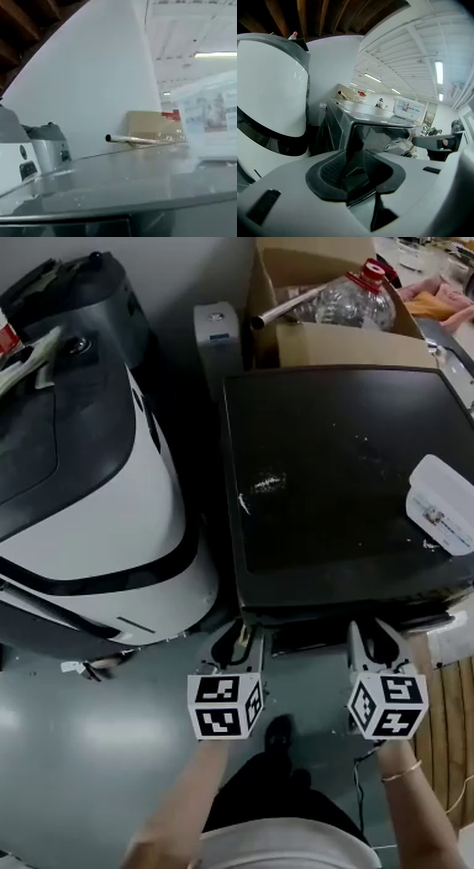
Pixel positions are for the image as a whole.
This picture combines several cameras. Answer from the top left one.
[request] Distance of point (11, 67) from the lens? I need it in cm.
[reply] 151.0 cm
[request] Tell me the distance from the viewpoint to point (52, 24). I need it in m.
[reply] 1.571 m
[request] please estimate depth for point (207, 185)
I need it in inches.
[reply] 5.0 in
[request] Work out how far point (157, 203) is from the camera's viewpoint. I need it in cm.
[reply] 10.0 cm
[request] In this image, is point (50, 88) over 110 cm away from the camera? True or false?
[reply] true
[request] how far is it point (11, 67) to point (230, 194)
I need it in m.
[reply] 1.842 m
